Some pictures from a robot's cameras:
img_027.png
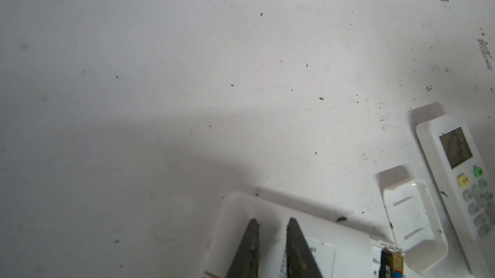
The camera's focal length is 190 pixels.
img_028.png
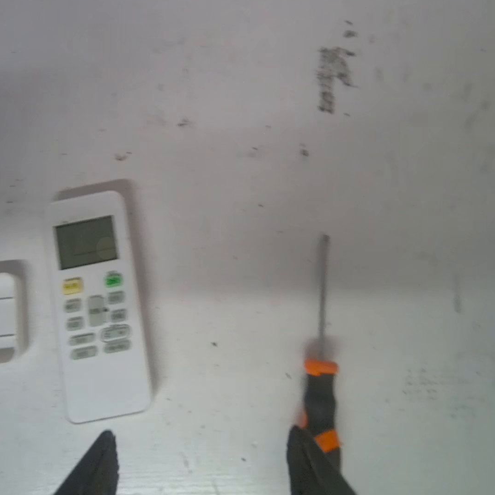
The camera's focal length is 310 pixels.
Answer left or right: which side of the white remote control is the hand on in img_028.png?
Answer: right
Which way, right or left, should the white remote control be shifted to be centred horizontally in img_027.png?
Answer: left
